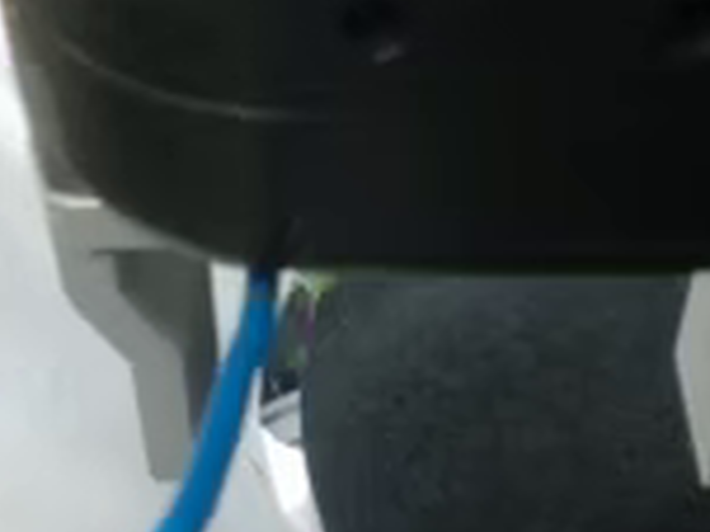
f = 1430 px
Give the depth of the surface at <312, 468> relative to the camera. The depth of the surface at <312, 468> is 0.759 meters.
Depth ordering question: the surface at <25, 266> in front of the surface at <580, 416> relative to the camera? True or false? true
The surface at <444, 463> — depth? From where the picture was taken, the surface at <444, 463> is about 0.724 meters away.
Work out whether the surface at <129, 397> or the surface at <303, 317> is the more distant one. Comparing the surface at <129, 397> with the surface at <303, 317>, the object at greater depth is the surface at <303, 317>.
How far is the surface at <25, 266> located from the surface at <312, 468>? The direct distance between the surface at <25, 266> and the surface at <312, 468> works out to 0.252 meters.
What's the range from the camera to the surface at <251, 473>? The depth at the surface at <251, 473> is 0.698 meters.
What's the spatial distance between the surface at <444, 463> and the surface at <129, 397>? The surface at <129, 397> lies at a distance from the surface at <444, 463> of about 0.198 meters.
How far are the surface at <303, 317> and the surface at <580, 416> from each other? As the crow flies, the surface at <303, 317> to the surface at <580, 416> is 0.211 meters.
